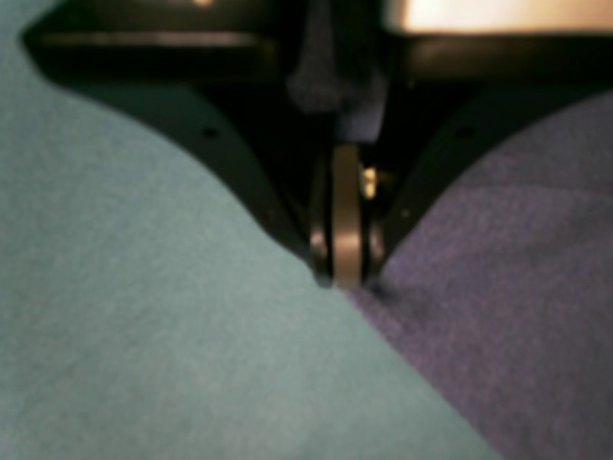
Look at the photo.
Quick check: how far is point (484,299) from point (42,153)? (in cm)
About 17.8 centimeters.
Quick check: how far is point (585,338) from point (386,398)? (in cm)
About 12.5 centimeters.
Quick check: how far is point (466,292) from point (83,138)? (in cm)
About 15.9 centimeters.
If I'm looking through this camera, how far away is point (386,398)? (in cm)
About 14.9 centimeters.
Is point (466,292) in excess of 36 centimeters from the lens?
No.
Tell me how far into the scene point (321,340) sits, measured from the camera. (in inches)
About 5.4 inches.
